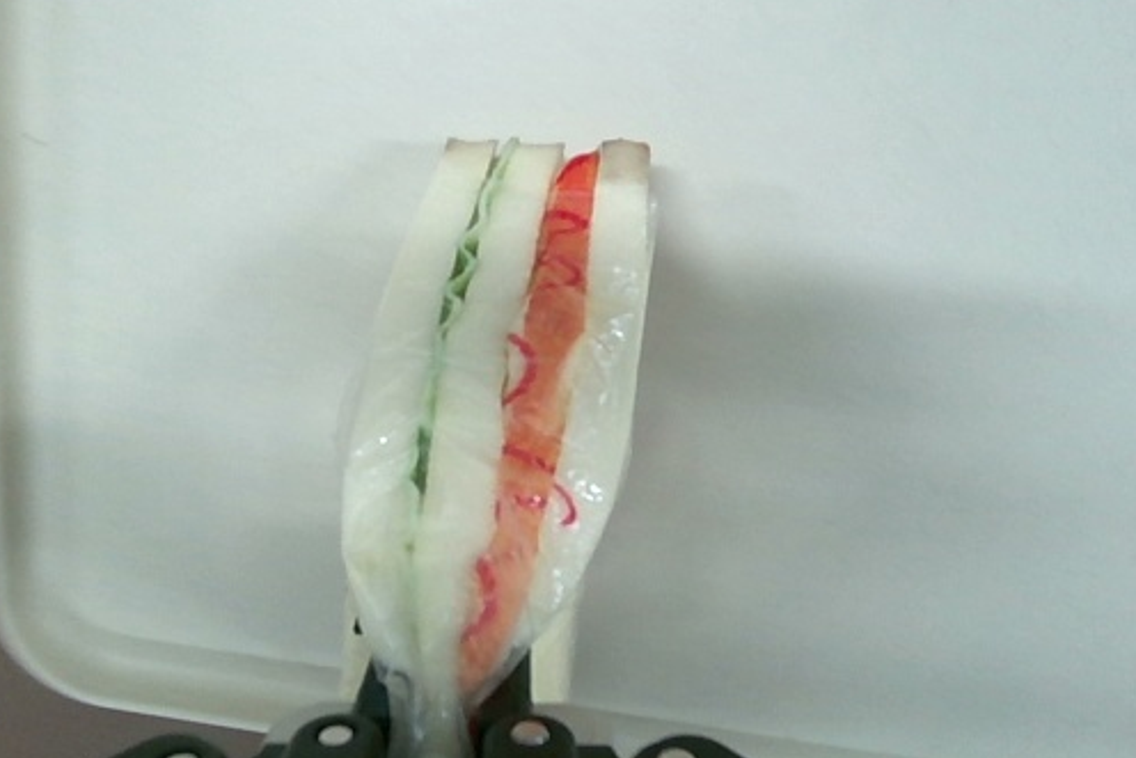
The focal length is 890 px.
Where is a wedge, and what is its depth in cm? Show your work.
Position in the image: (493, 424)
Opposite edges: (341, 507), (598, 541)
Span in the image = √((598 − 341)² + (541 − 507)²) = 259 px
Physical span ≈ 4.0 cm
Depth = focal length × physical span ÷ span in the image = 890 × 4.0 ÷ 259 = 13.7 cm
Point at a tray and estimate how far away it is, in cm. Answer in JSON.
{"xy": [979, 278], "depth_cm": 22.1}
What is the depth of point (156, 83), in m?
0.218
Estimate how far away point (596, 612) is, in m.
0.259
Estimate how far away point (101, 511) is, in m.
0.257
